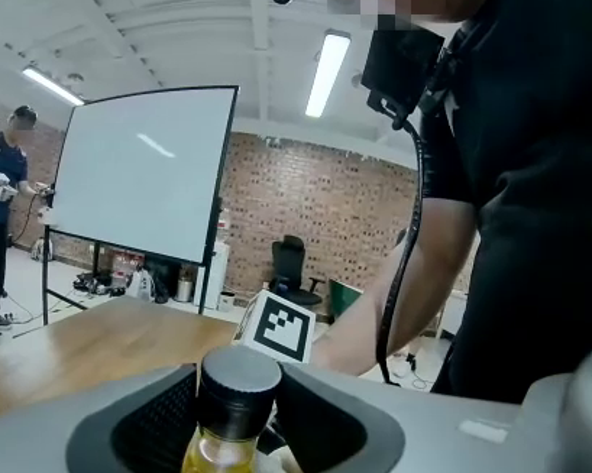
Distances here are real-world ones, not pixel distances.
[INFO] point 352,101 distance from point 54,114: 16.4 feet
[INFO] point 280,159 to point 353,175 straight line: 3.7 feet
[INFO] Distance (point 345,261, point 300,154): 5.6 feet
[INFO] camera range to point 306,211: 10.6 feet
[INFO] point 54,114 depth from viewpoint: 7.2 feet
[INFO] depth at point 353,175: 11.0 feet
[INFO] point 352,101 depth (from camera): 9.2 feet
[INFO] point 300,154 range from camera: 10.7 feet
